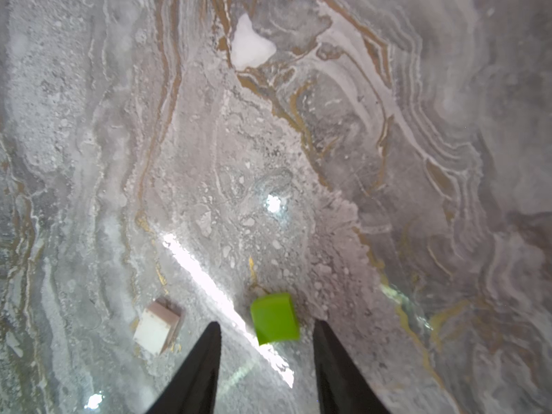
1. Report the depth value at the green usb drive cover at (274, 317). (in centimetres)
10.0 centimetres.
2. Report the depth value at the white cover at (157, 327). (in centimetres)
10.8 centimetres.
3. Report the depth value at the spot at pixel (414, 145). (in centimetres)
9.3 centimetres.
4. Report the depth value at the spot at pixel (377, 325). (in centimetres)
10.1 centimetres.
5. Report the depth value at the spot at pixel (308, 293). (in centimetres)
10.4 centimetres.
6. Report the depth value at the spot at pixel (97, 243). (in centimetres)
11.8 centimetres.
